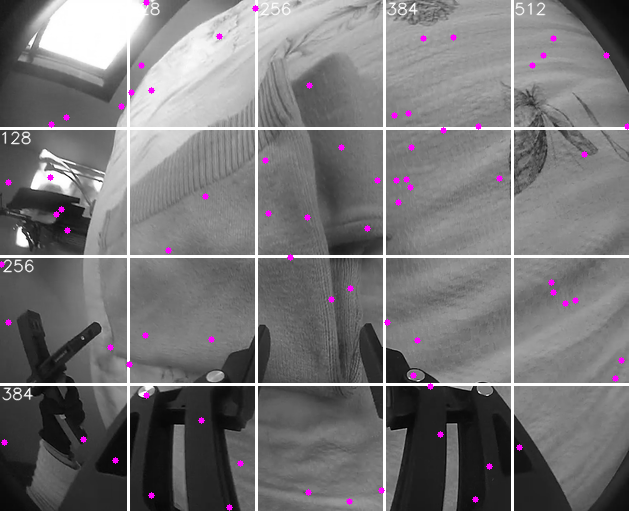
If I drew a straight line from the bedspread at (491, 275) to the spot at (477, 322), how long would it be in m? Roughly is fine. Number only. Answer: 0.03
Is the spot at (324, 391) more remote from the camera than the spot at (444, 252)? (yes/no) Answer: Yes.
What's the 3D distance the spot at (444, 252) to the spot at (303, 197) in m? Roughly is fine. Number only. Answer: 0.09
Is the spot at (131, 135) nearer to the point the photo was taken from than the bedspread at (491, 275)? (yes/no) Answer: No.
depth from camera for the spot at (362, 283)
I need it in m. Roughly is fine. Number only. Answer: 0.15
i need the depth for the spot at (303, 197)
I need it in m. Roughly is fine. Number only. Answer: 0.15
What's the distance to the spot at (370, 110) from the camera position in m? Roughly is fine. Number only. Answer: 0.14
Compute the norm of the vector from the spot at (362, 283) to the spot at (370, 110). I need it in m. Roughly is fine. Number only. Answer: 0.12
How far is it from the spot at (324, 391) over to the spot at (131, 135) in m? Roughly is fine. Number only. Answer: 0.72
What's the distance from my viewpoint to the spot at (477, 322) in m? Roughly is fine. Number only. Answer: 0.11
